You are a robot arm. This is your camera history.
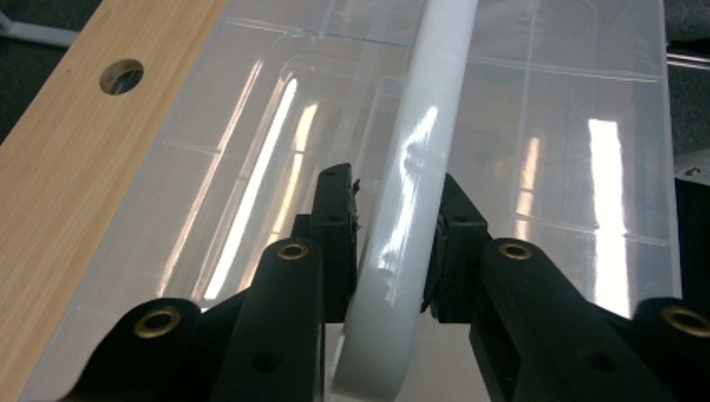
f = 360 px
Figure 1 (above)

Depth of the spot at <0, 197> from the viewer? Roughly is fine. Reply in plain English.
346 millimetres from the camera.
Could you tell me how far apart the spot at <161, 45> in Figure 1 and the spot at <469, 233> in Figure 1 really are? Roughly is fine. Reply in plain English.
I'd say 441 millimetres.
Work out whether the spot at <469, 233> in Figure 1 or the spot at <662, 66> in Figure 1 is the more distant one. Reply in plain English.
the spot at <662, 66> in Figure 1
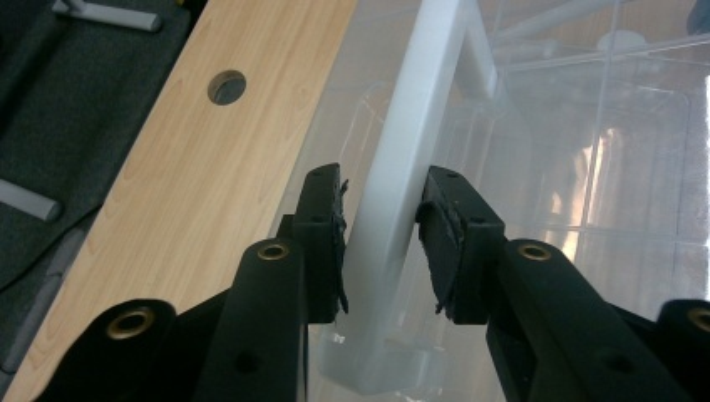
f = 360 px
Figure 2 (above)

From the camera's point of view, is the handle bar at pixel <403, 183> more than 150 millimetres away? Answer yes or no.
no
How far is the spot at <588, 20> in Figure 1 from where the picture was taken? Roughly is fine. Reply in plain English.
About 366 millimetres from the camera.
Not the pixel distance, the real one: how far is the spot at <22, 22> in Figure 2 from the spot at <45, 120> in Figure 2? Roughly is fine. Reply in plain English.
About 527 millimetres, straight-line.
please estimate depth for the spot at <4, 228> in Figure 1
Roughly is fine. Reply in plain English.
The depth is 333 millimetres.
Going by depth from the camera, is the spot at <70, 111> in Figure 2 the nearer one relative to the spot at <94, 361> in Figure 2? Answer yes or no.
no
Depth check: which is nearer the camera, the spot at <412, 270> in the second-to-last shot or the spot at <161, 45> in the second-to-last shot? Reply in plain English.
Should be the spot at <412, 270> in the second-to-last shot.
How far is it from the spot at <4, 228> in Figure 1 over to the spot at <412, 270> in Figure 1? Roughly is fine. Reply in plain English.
Close to 419 millimetres.
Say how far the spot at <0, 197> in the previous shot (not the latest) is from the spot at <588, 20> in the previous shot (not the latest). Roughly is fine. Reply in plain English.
Somewhere around 604 millimetres.
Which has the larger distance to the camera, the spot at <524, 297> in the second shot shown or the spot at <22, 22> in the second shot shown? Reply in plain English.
It's the spot at <22, 22> in the second shot shown.
